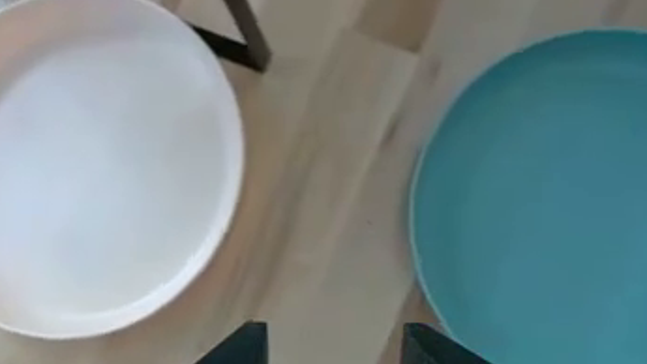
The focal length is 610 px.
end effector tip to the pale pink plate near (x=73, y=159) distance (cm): 26.8
